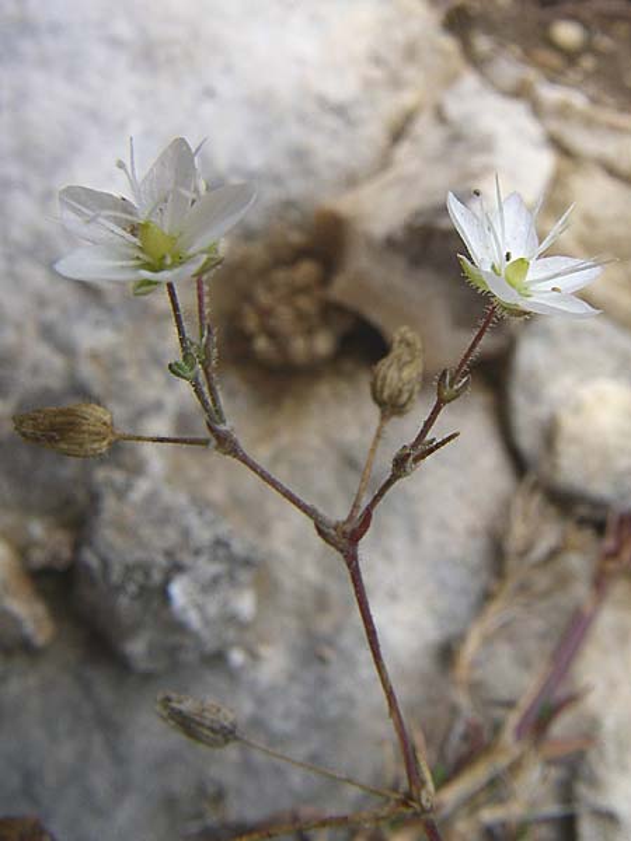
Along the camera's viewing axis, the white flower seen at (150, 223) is 8.5 cm out.
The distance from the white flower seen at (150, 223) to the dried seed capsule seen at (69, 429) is 1.3 cm.
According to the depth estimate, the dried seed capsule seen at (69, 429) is 8.7 cm from the camera.
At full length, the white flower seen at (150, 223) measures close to 1.2 cm.
